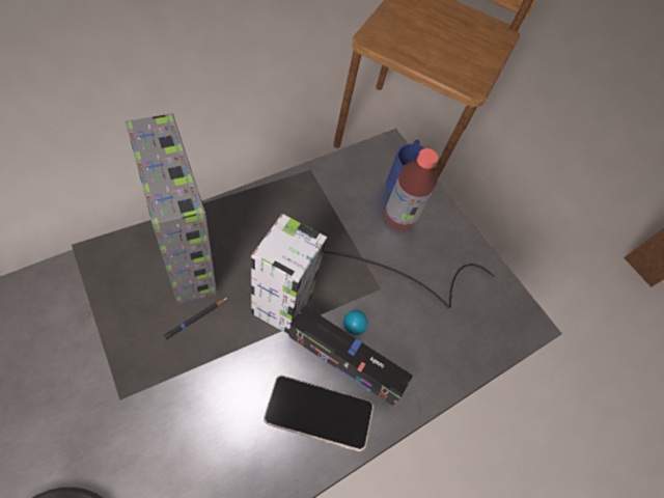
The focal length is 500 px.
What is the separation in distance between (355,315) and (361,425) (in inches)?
6.34

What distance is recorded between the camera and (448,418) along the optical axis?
1.424m

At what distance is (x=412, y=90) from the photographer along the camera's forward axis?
82.07 inches

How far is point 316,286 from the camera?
830 mm

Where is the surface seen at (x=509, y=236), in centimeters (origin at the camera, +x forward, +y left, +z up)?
(177.9, -63.6, 4.6)

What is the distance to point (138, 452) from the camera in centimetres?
67.1

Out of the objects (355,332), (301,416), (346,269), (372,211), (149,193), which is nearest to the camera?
(149,193)

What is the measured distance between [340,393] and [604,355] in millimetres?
1219

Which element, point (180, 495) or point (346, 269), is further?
point (346, 269)

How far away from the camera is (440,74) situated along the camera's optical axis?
1459 millimetres

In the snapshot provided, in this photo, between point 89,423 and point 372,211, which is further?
point 372,211

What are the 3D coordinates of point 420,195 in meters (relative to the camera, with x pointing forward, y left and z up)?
(0.825, -0.147, 0.089)

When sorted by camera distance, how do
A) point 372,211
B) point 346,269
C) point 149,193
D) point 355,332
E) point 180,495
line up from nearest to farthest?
point 149,193 → point 180,495 → point 355,332 → point 346,269 → point 372,211

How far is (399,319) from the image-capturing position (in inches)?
32.42

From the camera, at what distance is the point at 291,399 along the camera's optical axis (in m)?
0.725

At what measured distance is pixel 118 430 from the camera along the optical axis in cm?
68.1

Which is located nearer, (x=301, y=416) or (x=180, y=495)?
(x=180, y=495)

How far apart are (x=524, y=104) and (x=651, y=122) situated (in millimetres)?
589

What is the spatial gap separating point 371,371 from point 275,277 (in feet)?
0.678

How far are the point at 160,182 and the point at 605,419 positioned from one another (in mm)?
1477

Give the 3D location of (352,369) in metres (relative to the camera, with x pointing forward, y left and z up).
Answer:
(0.731, -0.030, -0.178)

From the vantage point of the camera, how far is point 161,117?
25.92 inches

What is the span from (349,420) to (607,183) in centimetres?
172.8
